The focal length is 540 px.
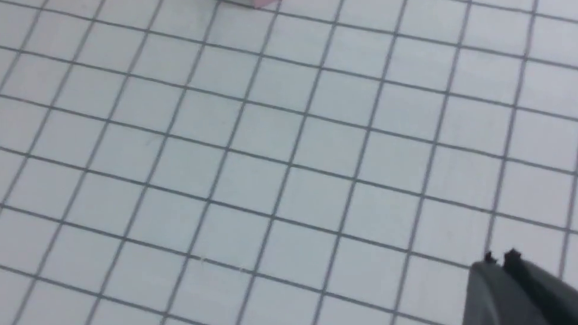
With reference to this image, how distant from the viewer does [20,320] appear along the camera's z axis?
364 millimetres

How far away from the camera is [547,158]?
1.231ft

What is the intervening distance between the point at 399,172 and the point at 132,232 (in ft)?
0.633

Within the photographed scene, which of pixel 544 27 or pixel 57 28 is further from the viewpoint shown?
pixel 57 28

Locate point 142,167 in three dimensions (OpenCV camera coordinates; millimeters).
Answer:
(-108, 4, 397)

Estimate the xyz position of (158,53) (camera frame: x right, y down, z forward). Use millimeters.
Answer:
(-103, -86, 429)

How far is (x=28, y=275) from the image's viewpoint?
1.231 feet

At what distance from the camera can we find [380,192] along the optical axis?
37.7cm

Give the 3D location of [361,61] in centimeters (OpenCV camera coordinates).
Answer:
(5.5, -7.7, 41.2)

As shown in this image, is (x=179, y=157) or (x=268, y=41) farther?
(x=268, y=41)

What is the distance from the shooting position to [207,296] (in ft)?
1.184

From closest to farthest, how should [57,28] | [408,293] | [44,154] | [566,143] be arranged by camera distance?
[408,293] → [566,143] → [44,154] → [57,28]

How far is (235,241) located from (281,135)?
85 millimetres

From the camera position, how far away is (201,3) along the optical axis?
0.441 meters

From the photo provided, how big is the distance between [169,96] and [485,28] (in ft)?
0.805

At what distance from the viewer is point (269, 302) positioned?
0.357m

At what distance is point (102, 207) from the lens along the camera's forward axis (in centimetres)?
38.8

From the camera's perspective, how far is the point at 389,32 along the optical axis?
0.419 m

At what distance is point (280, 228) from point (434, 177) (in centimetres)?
11.3

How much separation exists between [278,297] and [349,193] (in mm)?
87

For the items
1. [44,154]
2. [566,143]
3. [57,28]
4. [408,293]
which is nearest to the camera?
[408,293]

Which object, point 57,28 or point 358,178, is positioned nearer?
point 358,178

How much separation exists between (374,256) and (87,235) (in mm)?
201
